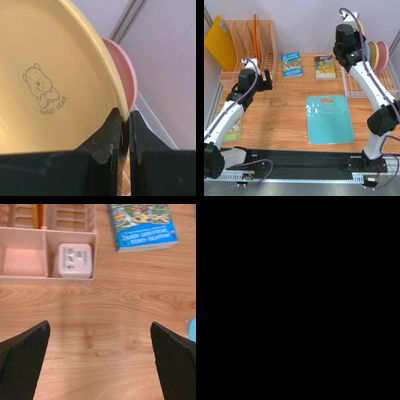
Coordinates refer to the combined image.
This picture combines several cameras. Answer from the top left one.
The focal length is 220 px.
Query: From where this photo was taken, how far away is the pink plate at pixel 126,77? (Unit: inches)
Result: Close to 17.8 in.
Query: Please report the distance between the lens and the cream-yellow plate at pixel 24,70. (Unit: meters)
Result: Somewhere near 0.188 m.
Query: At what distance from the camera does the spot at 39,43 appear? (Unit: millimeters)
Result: About 168 mm.
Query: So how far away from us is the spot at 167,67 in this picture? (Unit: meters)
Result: I'd say 0.539 m.
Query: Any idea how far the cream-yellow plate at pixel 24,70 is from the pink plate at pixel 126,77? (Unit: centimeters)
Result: Somewhere around 29.0 cm.
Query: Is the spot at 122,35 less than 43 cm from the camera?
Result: no
